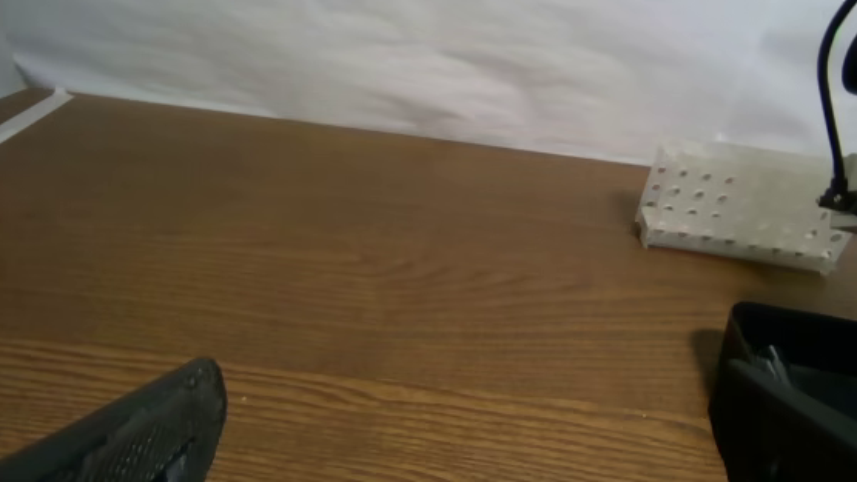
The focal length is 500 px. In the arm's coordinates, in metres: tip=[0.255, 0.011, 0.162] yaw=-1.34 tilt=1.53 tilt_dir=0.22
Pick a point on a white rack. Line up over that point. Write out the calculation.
White rack: pixel (739, 204)
Spot straight below the gripper: below the image
Error right in the image ≈ 0.244 m
Error up in the image ≈ 0.343 m
Image right, in the arm's axes = (cos(yaw), sin(yaw)) = (cos(-1.34), sin(-1.34)) = (0.229, -0.973)
Image up, in the arm's axes = (-sin(yaw), cos(yaw)) = (0.973, 0.229)
Move = error right · image right + error up · image up = 0.244 · (0.229, -0.973) + 0.343 · (0.973, 0.229) = (0.390, -0.159) m
Target = tip + move = (0.255, 0.011) + (0.390, -0.159) = (0.645, -0.148) m
Distance to move = √(0.390² + (-0.159)²) = 0.421 m
Already lined up (within 0.02 m)? 0.421 ≥ 0.02, so no
